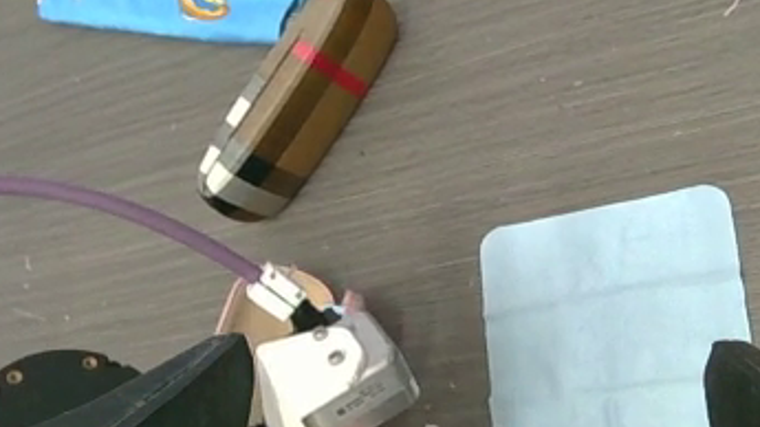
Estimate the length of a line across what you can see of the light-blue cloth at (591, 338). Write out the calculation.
True size ≈ 13.3 cm
Edges: (488, 347), (747, 325)
Size in pixels = √((747 − 488)² + (347 − 325)²) = 260 px
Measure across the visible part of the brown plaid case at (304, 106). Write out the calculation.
True size ≈ 5.8 cm
Edges: (255, 74), (340, 130)
Size in pixels = √((340 − 255)² + (130 − 74)²) = 102 px
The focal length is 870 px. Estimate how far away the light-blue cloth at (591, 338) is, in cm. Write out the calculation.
Distance = focal length × true size / size in pixels = 870 × 13.3 / 260 = 44.5 cm
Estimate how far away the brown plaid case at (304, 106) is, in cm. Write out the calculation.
Distance = focal length × true size / size in pixels = 870 × 5.8 / 102 = 49.5 cm
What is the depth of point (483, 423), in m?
0.452
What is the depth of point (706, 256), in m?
0.419
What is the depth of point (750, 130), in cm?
42.3
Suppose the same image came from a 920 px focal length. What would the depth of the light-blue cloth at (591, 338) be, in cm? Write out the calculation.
Distance = focal length × true size / size in pixels = 920 × 13.3 / 260 = 47.1 cm
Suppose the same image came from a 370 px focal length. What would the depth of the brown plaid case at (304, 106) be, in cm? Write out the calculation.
Distance = focal length × true size / size in pixels = 370 × 5.8 / 102 = 21.0 cm
